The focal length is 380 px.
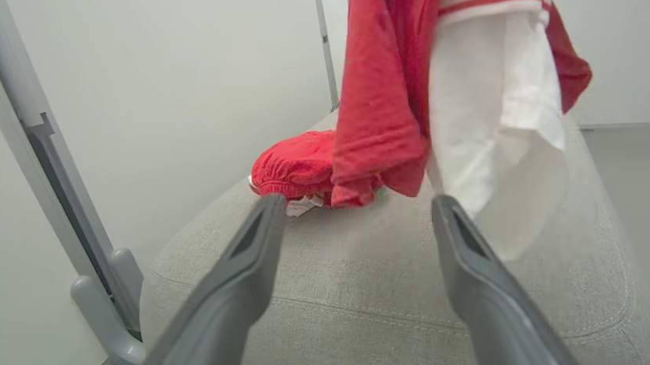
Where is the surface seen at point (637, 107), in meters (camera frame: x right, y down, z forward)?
(1.042, -0.253, 1.137)

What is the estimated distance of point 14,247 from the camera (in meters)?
0.589

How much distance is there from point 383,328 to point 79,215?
58.3cm

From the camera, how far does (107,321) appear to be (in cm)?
71.7

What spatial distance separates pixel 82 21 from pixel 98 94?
12.1 centimetres

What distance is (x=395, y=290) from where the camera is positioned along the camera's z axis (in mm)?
338

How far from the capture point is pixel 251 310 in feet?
0.278

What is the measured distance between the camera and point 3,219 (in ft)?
1.886

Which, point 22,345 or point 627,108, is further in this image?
point 627,108

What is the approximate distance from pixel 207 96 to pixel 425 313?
2.559 feet

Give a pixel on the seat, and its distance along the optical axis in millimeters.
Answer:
[415, 315], 319 millimeters

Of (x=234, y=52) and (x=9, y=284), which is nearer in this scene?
(x=9, y=284)

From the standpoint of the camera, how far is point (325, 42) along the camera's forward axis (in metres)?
1.380

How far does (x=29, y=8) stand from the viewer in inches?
23.26

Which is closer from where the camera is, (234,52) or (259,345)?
(259,345)

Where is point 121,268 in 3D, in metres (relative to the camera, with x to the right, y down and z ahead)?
(-0.372, 0.159, 0.740)

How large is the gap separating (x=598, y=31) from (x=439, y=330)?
1.225 meters

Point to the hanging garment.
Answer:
(386, 66)

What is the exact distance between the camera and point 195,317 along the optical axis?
0.073m
